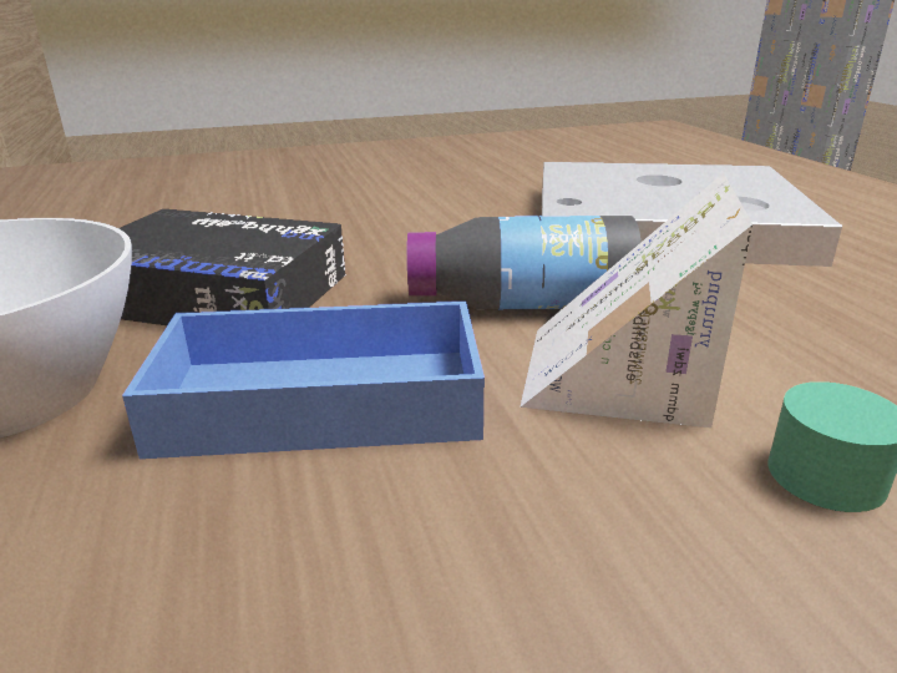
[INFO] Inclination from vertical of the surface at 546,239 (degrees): 49°
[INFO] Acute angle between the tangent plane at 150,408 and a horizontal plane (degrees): 90°
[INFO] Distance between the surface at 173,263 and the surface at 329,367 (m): 0.092 m
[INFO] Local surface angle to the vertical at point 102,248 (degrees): 17°
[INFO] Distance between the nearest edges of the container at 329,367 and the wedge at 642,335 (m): 0.016 m
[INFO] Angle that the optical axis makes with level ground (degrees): 27°
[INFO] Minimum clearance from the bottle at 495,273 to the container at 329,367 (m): 0.029 m
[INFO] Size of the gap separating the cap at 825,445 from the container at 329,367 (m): 0.092 m
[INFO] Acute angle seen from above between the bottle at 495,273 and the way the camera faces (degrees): 90°
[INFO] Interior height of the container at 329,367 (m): 0.022 m
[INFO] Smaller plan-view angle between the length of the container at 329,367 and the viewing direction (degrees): 86°
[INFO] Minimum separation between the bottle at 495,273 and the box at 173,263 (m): 0.042 m
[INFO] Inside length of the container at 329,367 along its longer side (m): 0.109 m
